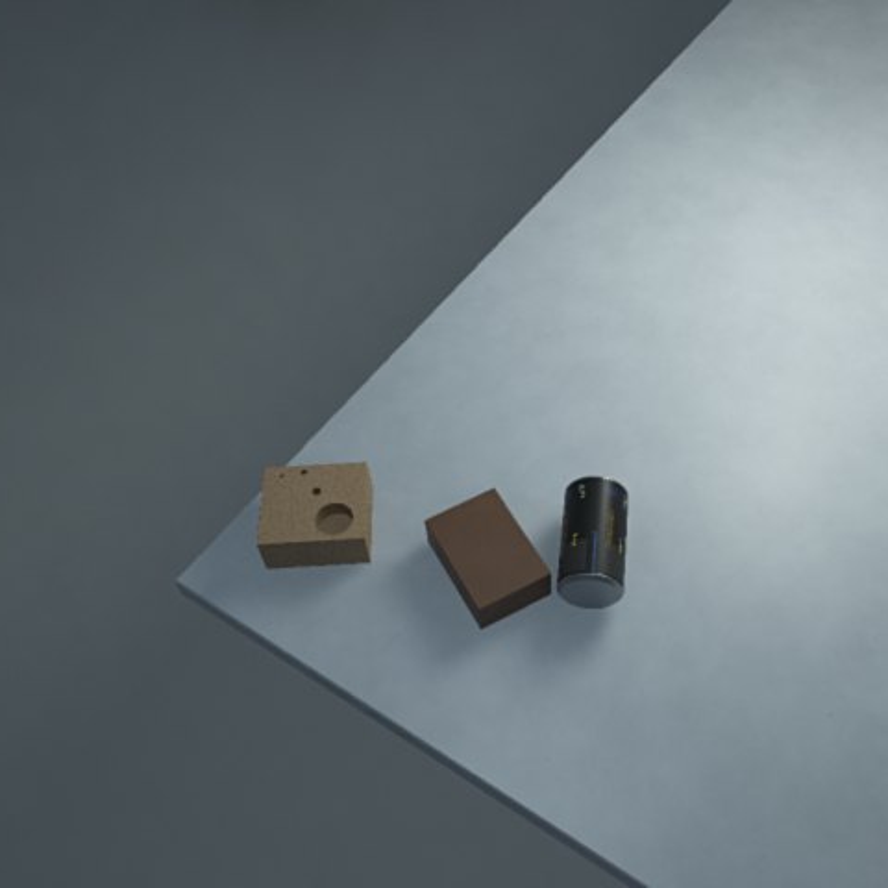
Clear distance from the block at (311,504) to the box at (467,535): 2 inches
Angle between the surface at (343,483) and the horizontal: 0 degrees
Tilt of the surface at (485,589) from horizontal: 0 degrees
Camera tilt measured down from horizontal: 53 degrees
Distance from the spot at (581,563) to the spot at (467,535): 5 inches
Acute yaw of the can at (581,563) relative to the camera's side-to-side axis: 82 degrees
